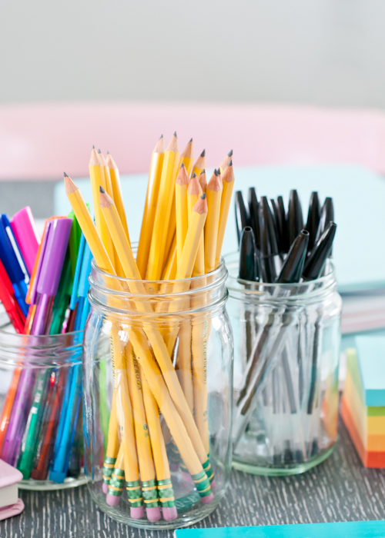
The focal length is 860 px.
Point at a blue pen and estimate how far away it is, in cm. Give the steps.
Location: (72, 383)
Endpoints: (58, 482), (88, 247)
Span in the image = √((88 - 58)² + (482 - 247)²) = 237 px
True span ≈ 14.6 cm
Distance = focal length · true span / span in the image = 860 · 14.6 / 237 = 53.0 cm
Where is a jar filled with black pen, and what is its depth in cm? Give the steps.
Location: (284, 335)
Endpoints: (282, 197), (284, 473)
Span in the image = √((284 - 282)² + (473 - 197)²) = 276 px
True span ≈ 17.5 cm
Distance = focal length · true span / span in the image = 860 · 17.5 / 276 = 54.5 cm
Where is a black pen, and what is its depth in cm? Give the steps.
Location: (268, 244)
Endpoints: (264, 196), (271, 281)
Span in the image = √((271 - 264)² + (281 - 196)²) = 85 px
True span ≈ 5.4 cm
Distance = focal length · true span / span in the image = 860 · 5.4 / 85 = 54.6 cm
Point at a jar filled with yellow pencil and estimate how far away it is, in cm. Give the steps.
Location: (157, 342)
Endpoints: (157, 526), (160, 139)
Span in the image = √((160 - 157)² + (526 - 139)²) = 387 px
True span ≈ 22.0 cm
Distance = focal length · true span / span in the image = 860 · 22.0 / 387 = 48.9 cm
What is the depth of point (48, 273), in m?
0.506
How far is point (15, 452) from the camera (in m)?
0.526
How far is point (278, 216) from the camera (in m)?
0.544
